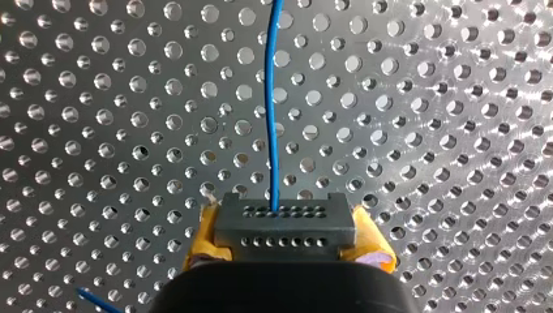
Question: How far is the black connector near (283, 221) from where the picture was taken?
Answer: 11.7 cm

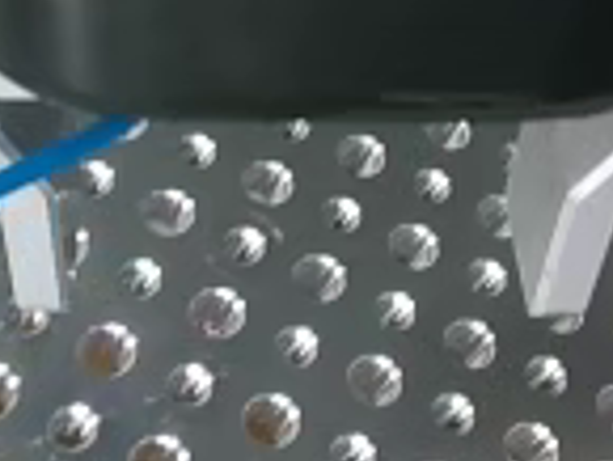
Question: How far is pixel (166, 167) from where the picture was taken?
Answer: 22.2 cm

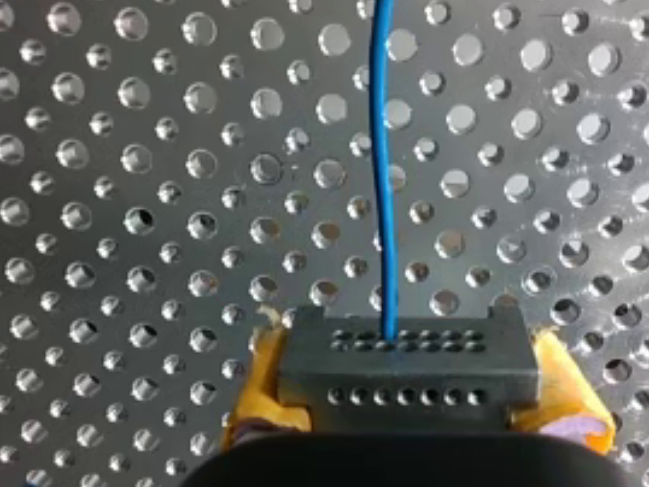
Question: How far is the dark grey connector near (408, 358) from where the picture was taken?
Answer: 11.7 cm

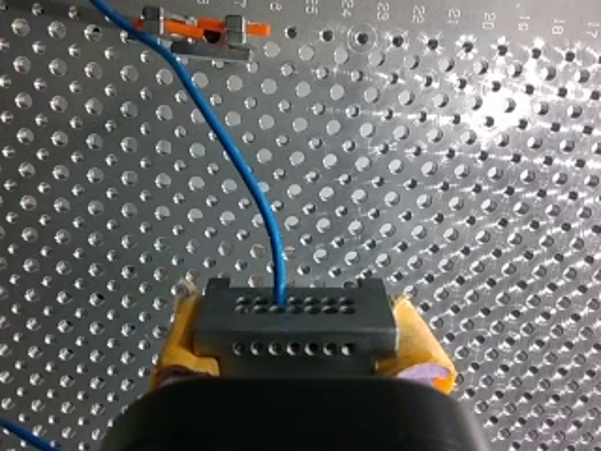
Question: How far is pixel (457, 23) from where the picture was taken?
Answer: 32.5 cm

